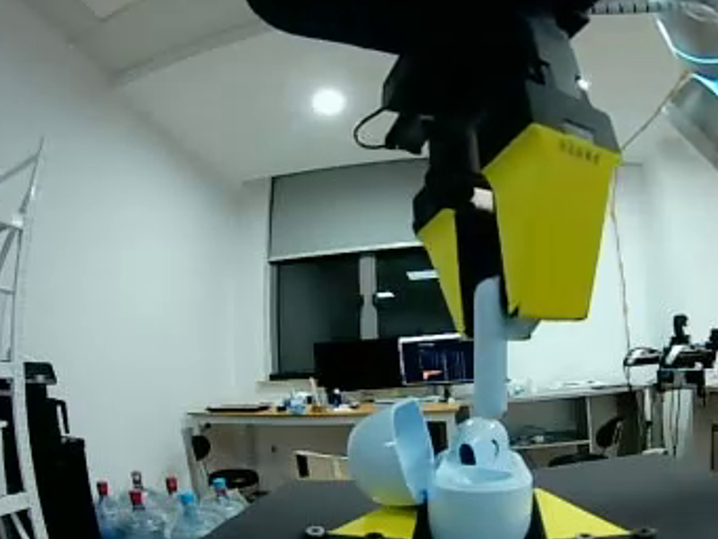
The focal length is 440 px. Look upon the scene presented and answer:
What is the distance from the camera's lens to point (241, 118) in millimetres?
2696

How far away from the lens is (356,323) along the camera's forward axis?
3.253 meters

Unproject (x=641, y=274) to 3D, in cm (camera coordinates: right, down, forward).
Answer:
(198.5, -0.6, 269.9)

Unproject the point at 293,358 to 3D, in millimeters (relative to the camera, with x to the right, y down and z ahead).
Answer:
(-509, 656, 3299)

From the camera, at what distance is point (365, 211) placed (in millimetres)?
3387

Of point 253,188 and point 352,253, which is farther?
point 253,188

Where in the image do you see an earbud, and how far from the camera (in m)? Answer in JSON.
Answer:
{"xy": [489, 380], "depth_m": 0.093}

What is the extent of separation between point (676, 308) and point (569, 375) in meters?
0.917

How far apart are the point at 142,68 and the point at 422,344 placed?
8.012ft

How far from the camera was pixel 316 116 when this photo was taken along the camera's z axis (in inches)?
107.46

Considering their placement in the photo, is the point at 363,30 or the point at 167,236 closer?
the point at 363,30

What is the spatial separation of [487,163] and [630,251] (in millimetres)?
3282

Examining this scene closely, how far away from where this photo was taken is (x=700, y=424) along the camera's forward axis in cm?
156.0

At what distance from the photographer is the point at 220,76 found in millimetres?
2255

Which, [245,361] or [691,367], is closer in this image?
[691,367]

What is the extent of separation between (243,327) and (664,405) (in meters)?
2.953

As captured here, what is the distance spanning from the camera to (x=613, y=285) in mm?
2741

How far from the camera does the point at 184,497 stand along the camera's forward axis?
4.915 feet
